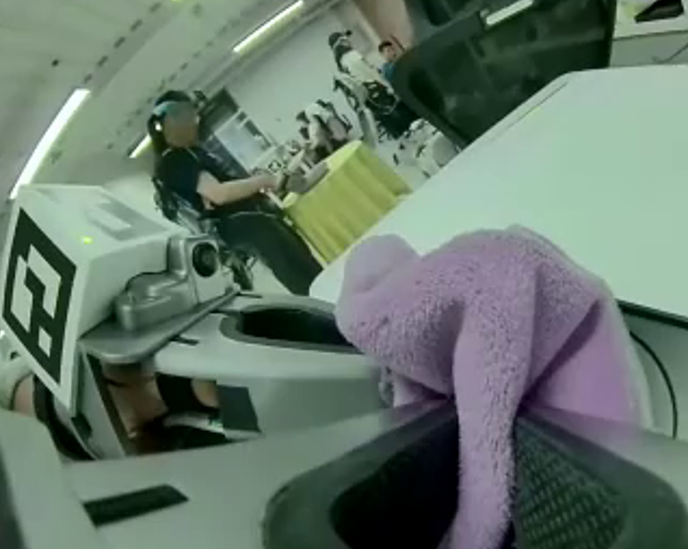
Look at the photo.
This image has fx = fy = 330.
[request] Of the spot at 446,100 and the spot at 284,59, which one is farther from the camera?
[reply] spot at 284,59
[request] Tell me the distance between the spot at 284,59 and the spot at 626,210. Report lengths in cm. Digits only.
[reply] 609.1
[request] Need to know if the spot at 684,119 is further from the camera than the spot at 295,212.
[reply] Nope.
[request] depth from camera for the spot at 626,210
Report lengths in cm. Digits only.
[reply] 19.4
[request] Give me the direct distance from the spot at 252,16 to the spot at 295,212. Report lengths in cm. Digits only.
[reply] 446.2
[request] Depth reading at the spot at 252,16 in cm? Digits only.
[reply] 437.9
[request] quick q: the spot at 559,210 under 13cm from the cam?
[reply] Nope.
